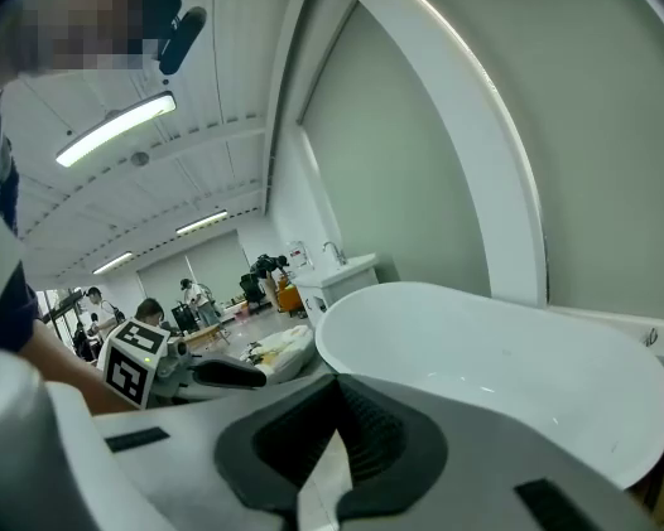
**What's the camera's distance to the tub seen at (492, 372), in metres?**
I'd estimate 0.60 meters.

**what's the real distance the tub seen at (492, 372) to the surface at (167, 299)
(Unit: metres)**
It comes to 5.82 meters.

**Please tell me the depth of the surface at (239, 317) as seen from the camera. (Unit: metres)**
It's roughly 4.62 meters from the lens.

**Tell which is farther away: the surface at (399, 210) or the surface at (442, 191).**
The surface at (399, 210), by depth.

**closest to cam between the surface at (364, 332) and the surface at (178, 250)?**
That's the surface at (364, 332).

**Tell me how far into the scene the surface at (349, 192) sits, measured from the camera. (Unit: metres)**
It's roughly 1.65 meters from the lens.

